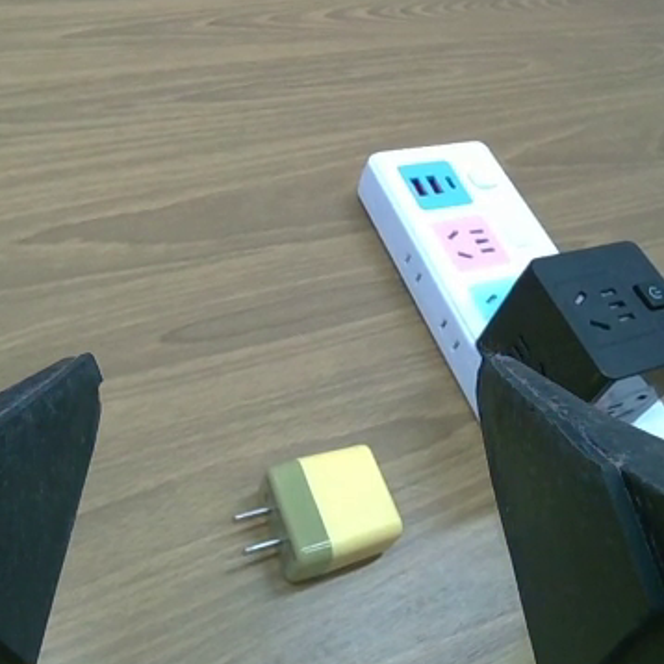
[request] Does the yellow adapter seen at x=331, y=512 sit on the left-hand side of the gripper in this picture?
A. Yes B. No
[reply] B.
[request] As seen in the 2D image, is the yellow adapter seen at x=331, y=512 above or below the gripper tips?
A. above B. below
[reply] B.
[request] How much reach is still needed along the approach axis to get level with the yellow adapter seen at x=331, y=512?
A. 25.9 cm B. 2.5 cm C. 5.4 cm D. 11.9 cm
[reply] B.
